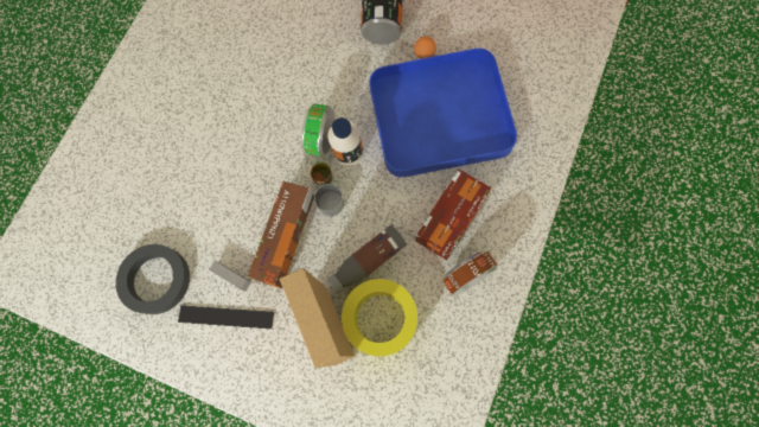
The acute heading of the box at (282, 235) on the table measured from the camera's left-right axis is 73 deg.
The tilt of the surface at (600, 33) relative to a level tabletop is 0 deg.
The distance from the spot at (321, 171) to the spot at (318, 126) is 0.09 m.
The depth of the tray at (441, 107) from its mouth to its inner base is 0.03 m.
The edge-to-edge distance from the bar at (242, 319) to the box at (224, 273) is 0.03 m.
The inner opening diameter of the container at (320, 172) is 0.03 m.
